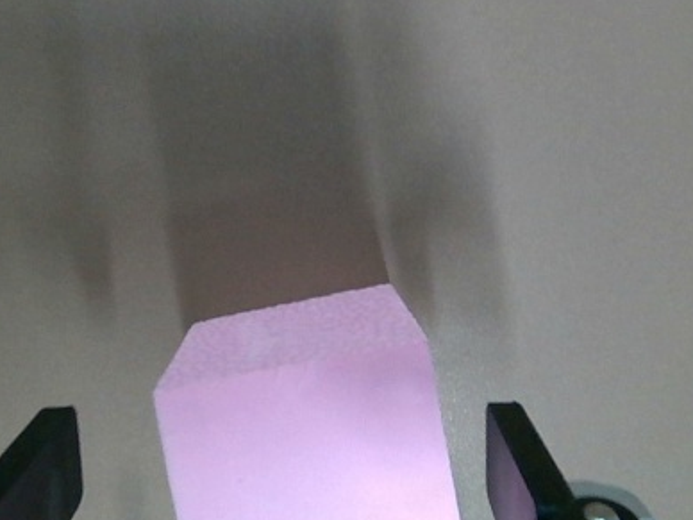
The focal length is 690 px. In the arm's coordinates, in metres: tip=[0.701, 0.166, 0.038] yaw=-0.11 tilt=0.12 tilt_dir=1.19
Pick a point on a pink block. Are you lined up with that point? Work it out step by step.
Pink block: pixel (300, 447)
Spot straight below the gripper: (285, 415)
Offset right in the picture ≈ 0.004 m
Offset up in the picture ≈ -0.001 m
Picture right, in the arm's axes = (cos(yaw), sin(yaw)) = (cos(-0.11), sin(-0.11)) = (0.994, -0.110)
Picture up, in the arm's axes = (-sin(yaw), cos(yaw)) = (0.110, 0.994)
Move = offset right × picture right + offset up × picture up = 0.004 × (0.994, -0.110) + (-0.001) × (0.110, 0.994) = (0.004, -0.001) m
Target = tip + move = (0.701, 0.166) + (0.004, -0.001) = (0.705, 0.165) m
Distance to move = √(0.004² + (-0.001)²) = 0.004 m
Lined up (within 0.02 m)? 0.004 < 0.02, so yes
